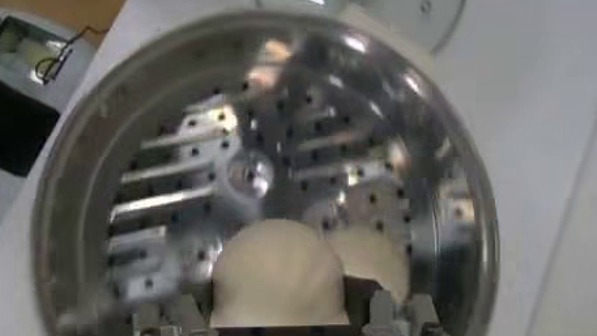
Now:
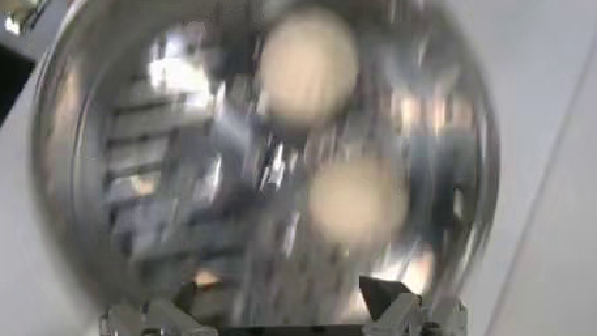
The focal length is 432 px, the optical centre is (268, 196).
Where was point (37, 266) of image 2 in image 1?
hidden
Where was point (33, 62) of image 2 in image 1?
[57, 113]
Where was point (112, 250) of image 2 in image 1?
[117, 330]
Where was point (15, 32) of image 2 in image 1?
[38, 81]
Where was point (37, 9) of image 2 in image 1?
[59, 59]
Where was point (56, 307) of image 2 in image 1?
out of view
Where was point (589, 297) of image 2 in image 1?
out of view
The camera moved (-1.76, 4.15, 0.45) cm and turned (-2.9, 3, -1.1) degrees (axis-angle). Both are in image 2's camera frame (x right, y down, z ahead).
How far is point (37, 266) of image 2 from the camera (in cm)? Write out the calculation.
In image 1: hidden, so can't triangulate
Depth ≈ 44.7 cm
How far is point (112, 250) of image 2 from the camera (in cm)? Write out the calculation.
In image 1: (117, 330)
Lens distortion: small
Without the rotation = (117, 330) rotated by (2.9, -3, 1.1) degrees = (91, 306)
Shift in y = 306 - 250 = 56 px
Pixels from centre = 306 - 196 = 110 px
Depth = (focal length * move down - pixels from centre * move ahead) / shift = (432 * 4.15 - 110 * 0.45) / 56 = (1792.8 - 49.5) / 56 = 1743.3 / 56 = 31.1 cm
